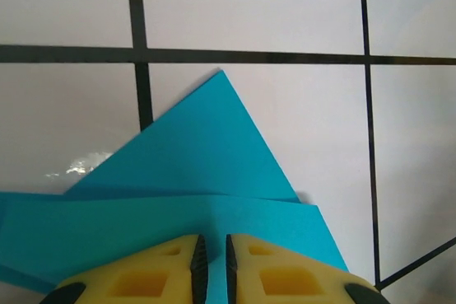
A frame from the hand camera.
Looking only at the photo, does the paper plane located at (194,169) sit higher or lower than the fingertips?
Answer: higher
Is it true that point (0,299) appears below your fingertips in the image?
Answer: yes
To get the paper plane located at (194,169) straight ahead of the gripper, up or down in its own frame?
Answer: up
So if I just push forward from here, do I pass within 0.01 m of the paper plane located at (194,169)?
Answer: no
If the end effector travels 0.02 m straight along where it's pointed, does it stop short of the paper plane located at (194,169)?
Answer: no
